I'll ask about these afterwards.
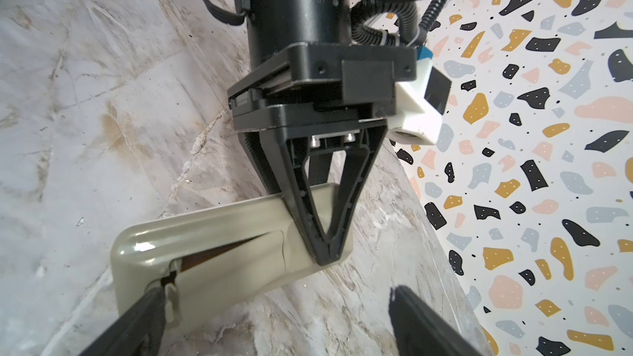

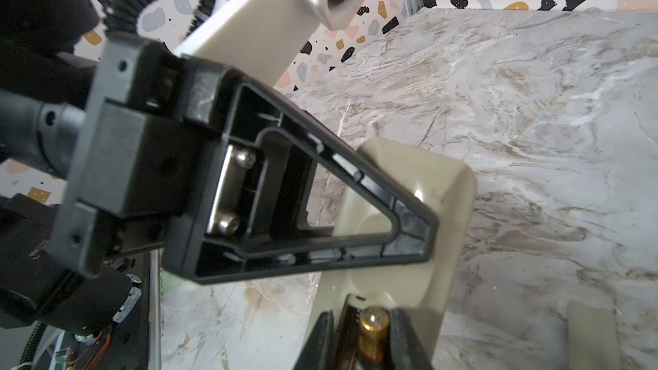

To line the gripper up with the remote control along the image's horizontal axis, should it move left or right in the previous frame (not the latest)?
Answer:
left
